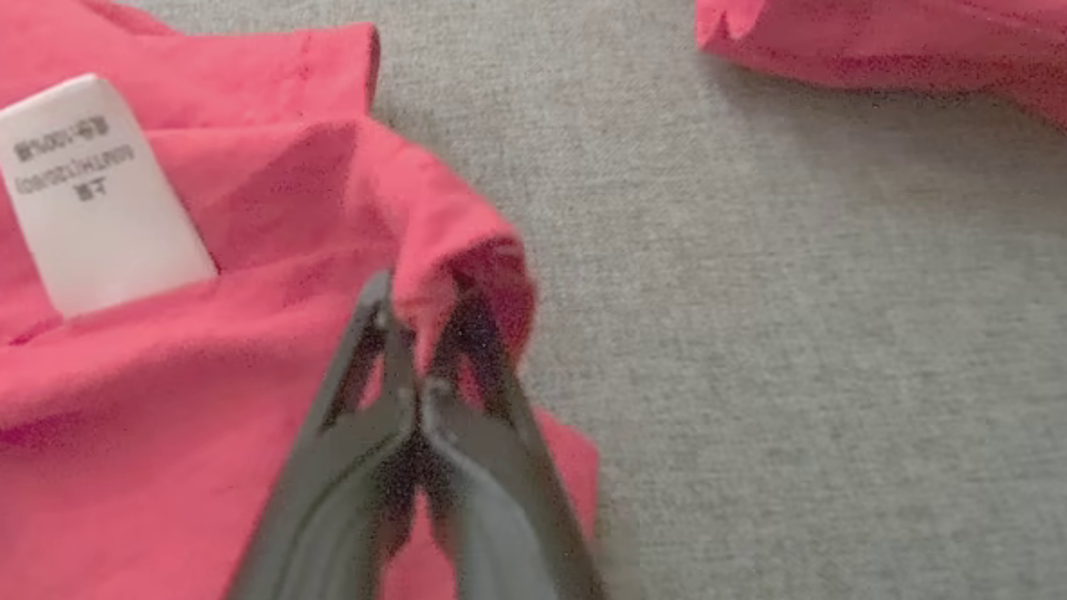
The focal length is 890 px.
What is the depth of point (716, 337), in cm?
14.7
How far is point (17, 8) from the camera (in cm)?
16.3
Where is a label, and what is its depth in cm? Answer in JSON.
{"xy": [116, 247], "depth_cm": 13.2}
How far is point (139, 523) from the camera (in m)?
0.125
